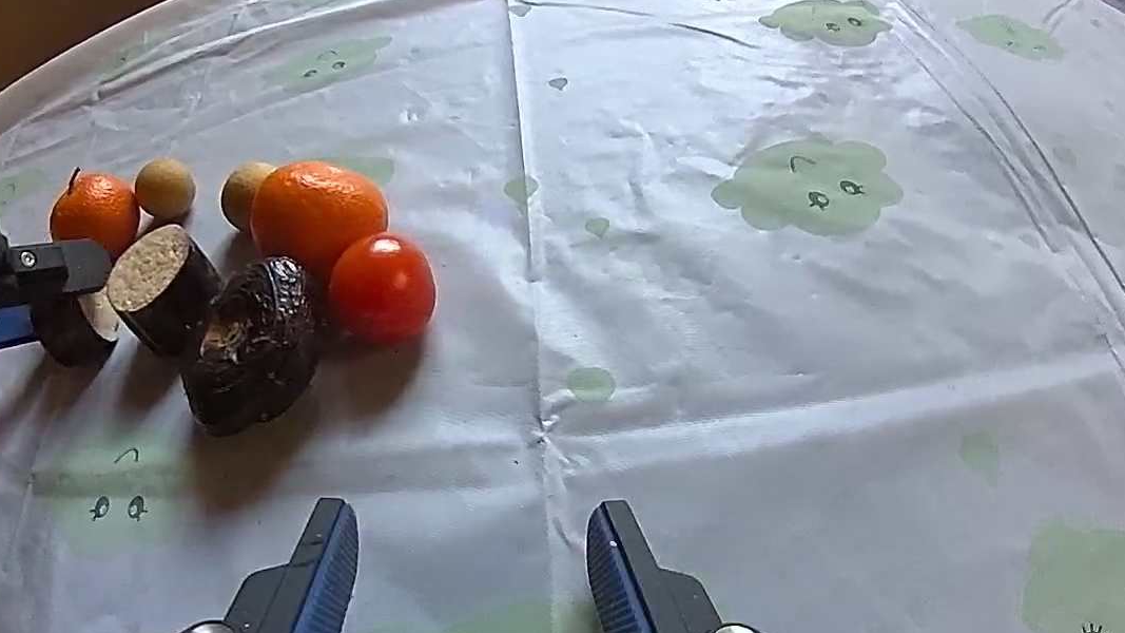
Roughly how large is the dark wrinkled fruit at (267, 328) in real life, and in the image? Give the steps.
Actual size ≈ 4.8 cm
Opposite edges: (219, 435), (297, 263)
Size in the image = √((297 − 219)² + (435 − 263)²) = 189 px
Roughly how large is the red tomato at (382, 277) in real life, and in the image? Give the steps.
Actual size ≈ 2.8 cm
Opposite edges: (382, 233), (382, 342)
Size in the image = 342 − 233 = 109 px
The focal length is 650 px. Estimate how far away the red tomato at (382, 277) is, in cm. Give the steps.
Distance from the camera = focal length × actual size / size in the image = 650 × 2.8 / 109 = 16.7 cm
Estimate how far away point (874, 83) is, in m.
0.199
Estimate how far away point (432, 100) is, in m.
0.244
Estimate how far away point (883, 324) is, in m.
0.143
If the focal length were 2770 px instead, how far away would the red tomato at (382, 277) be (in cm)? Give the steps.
Distance from the camera = focal length × actual size / size in the image = 2770 × 2.8 / 109 = 71.2 cm
